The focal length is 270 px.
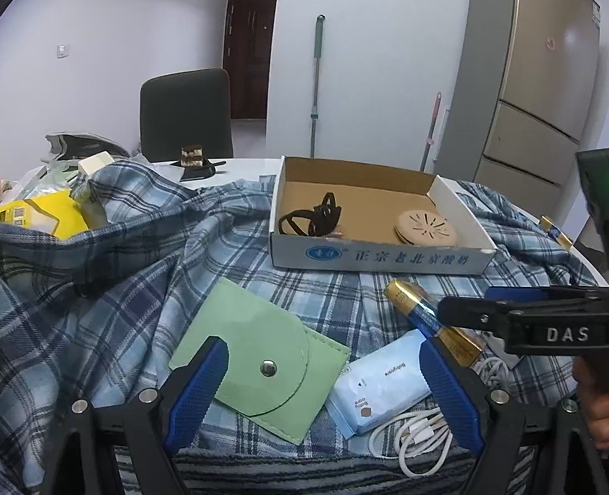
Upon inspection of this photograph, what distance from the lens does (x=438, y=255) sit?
0.800 feet

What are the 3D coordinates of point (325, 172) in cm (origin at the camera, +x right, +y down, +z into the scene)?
(2.9, -10.7, 38.2)

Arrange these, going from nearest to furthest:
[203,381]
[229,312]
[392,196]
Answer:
[203,381] → [229,312] → [392,196]

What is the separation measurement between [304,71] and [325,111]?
9.57 inches

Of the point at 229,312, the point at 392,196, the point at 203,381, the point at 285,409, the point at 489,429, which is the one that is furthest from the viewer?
the point at 392,196

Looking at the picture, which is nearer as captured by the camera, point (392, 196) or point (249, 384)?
point (249, 384)

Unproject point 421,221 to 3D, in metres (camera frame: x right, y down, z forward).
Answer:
(0.143, -0.033, 0.314)

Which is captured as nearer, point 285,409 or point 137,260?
point 285,409

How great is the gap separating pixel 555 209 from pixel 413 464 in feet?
4.747

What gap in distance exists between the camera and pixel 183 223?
250 millimetres

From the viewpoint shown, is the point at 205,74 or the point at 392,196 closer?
the point at 392,196

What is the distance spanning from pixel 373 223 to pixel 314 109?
1.157 metres

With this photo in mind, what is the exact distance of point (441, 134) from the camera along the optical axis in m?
1.276

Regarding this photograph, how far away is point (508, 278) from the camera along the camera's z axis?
0.873 ft

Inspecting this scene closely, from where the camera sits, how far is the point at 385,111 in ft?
4.085

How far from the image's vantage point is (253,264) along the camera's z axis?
0.260 m

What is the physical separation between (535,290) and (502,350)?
0.064 m

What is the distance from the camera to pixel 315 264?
250mm

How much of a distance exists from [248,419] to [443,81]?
1547 millimetres

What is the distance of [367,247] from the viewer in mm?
235

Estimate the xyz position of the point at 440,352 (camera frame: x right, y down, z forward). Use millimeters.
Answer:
(53, 41, 91)

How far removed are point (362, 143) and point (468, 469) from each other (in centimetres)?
146.2

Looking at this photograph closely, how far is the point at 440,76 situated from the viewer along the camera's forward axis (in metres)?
1.073
